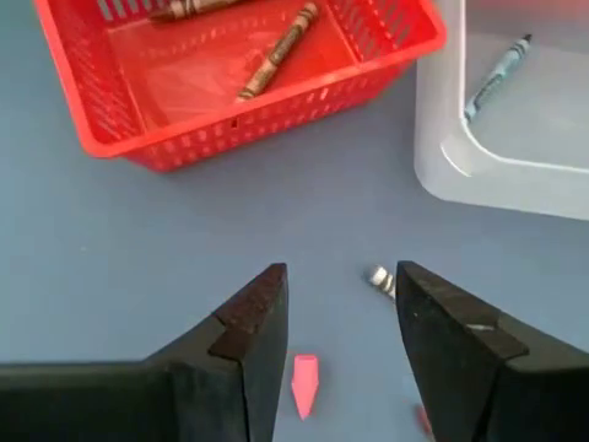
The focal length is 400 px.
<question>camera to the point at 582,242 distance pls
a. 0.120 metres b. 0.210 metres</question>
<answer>b</answer>
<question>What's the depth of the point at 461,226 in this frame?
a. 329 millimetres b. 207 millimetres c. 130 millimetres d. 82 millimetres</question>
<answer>b</answer>
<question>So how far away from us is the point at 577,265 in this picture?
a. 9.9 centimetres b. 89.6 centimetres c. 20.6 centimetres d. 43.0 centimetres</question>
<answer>c</answer>
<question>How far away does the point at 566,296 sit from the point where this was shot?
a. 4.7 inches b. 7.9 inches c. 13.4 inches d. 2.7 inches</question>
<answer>b</answer>
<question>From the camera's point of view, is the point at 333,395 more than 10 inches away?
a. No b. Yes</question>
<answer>a</answer>
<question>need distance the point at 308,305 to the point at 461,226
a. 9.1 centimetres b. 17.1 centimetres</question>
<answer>a</answer>
